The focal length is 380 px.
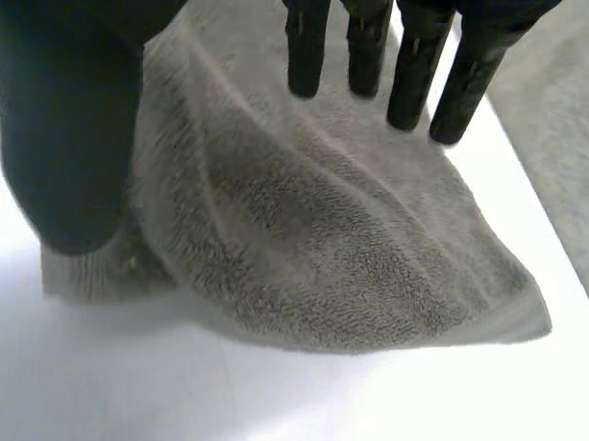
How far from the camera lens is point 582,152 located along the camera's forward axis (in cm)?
50.7

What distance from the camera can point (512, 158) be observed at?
0.549 m

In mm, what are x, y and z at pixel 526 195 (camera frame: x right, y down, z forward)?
(321, -35, 521)

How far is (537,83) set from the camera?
1.767 feet

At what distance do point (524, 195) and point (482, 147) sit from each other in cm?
9.4

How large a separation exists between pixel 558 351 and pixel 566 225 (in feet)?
0.674

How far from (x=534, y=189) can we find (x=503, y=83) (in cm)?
17.0

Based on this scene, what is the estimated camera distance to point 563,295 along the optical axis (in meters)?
0.464

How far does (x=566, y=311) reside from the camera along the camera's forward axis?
1.479 feet

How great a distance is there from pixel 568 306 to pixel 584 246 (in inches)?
4.23

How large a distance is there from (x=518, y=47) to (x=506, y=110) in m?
0.091

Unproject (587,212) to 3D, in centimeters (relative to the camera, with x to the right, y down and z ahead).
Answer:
(39.6, -1.0, 50.8)

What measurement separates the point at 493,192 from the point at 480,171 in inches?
1.18

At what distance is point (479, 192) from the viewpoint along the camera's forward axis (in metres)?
0.442

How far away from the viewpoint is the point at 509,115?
57.0 centimetres

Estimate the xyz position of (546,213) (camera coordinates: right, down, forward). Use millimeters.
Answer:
(363, -10, 542)

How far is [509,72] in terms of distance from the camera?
22.25 inches

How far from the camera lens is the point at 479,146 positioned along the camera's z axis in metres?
0.492
